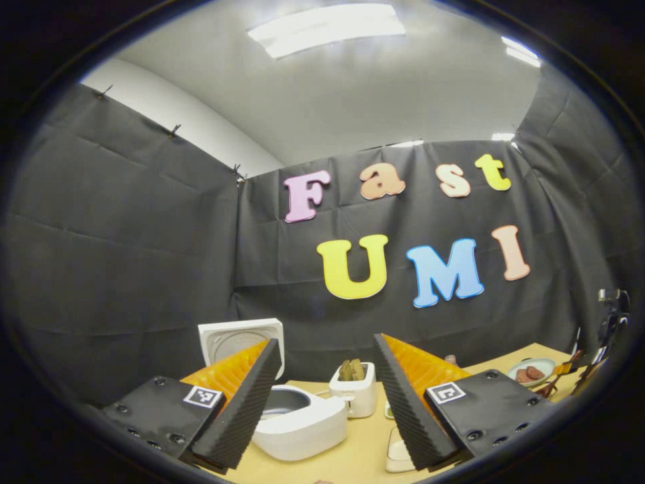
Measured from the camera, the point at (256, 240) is 126.3 centimetres away.
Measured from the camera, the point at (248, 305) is 111.1 centimetres away.
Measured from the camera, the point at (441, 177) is 99.5 centimetres away.
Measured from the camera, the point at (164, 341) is 66.2 centimetres away.
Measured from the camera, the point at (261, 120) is 228.8 centimetres away.
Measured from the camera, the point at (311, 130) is 252.9 centimetres away.
